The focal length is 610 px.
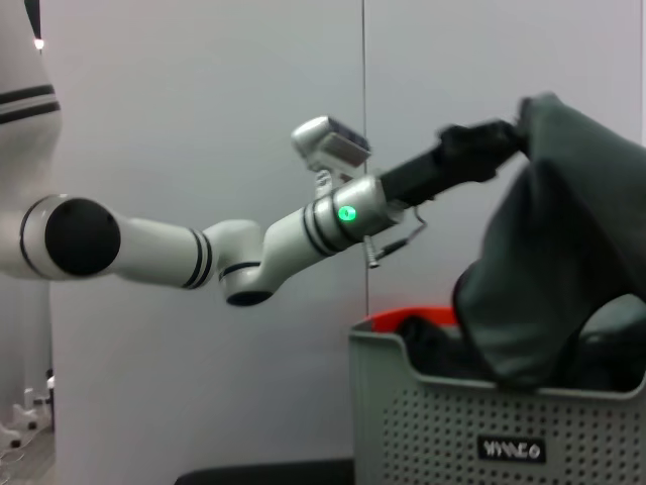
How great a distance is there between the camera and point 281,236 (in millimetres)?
621

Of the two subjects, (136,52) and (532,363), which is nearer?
(532,363)

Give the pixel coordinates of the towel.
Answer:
(545, 254)

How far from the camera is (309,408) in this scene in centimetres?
84.1

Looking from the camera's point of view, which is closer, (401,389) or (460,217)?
(401,389)

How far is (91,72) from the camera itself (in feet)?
2.657

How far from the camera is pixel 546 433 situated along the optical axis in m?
0.534

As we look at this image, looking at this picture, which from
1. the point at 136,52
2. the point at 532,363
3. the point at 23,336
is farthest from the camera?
the point at 23,336

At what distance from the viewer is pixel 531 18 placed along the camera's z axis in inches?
33.78

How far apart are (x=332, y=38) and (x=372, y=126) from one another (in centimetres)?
13.0

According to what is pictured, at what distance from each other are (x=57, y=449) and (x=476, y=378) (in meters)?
0.568

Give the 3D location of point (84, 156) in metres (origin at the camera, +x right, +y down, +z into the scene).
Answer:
(-0.325, -0.116, 0.815)

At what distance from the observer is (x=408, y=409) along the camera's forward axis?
0.592 meters

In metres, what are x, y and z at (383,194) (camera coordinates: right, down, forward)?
(0.051, -0.048, 0.586)

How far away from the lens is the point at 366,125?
0.843 metres

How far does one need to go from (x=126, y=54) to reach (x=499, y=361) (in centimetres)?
61.0

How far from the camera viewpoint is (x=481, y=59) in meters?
0.853

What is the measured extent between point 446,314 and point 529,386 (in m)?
0.312
